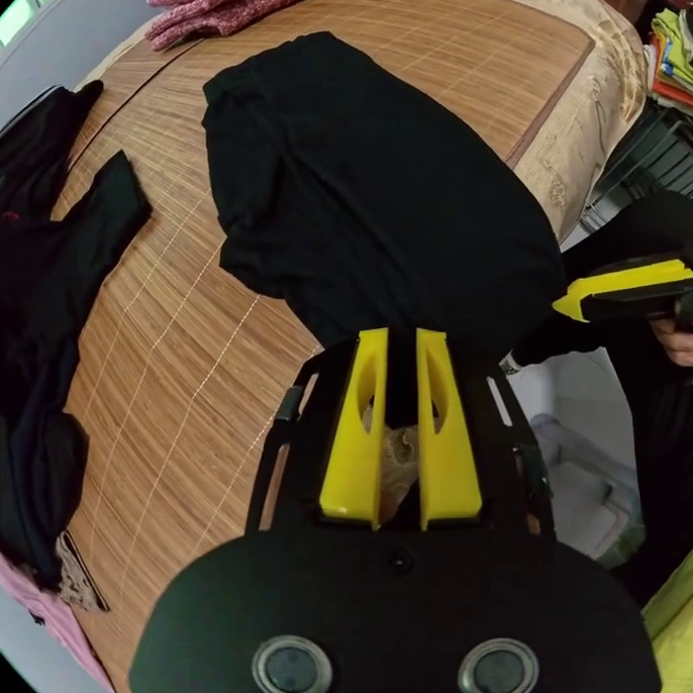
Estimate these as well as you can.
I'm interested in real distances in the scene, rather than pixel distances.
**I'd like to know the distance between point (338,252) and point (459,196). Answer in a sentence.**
The vector from point (338,252) to point (459,196) has a length of 4.8 inches.

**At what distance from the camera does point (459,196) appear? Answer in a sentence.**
The camera is separated from point (459,196) by 8.8 inches.

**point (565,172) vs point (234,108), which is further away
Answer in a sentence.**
In terms of distance to the camera, between point (565,172) and point (234,108) the larger belongs to point (234,108).

